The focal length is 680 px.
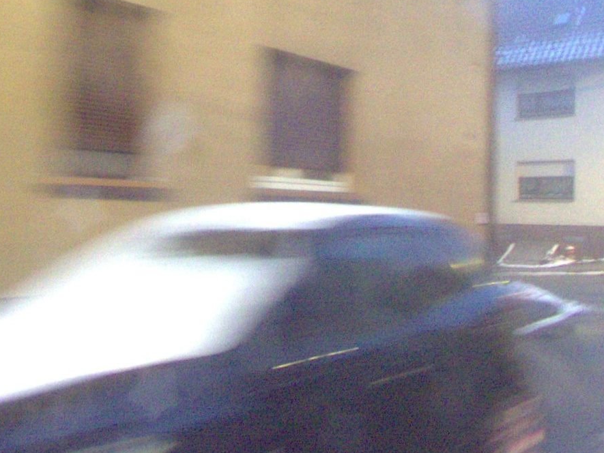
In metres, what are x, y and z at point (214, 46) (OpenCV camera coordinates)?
(-0.85, -1.69, 6.46)

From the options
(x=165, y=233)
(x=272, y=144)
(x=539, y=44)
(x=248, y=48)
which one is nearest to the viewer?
(x=165, y=233)

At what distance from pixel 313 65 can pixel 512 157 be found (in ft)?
59.8

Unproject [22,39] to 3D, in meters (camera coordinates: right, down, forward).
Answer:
(-2.11, -1.36, 4.82)

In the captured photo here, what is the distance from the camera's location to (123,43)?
578cm

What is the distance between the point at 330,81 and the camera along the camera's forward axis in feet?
26.8

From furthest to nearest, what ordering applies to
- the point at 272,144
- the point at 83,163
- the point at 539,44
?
the point at 539,44, the point at 272,144, the point at 83,163

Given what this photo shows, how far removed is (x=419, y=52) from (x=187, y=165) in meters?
4.58

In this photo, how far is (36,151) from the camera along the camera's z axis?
495 centimetres

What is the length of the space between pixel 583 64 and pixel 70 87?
70.4ft

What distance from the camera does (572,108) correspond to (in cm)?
2362

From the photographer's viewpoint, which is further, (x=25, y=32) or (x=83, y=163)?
(x=83, y=163)

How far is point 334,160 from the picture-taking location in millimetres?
8294

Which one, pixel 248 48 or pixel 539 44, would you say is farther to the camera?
pixel 539 44

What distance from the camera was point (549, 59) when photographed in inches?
920

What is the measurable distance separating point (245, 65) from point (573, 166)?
19.4 metres

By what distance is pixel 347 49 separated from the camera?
26.8 ft

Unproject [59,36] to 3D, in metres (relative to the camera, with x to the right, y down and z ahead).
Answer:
(-1.91, -1.44, 5.07)

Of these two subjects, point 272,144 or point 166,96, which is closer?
point 166,96

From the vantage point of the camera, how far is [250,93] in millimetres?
6879

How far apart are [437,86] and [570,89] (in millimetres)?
15809

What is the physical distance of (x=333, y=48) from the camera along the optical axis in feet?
26.1

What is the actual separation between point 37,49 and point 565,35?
74.5 feet
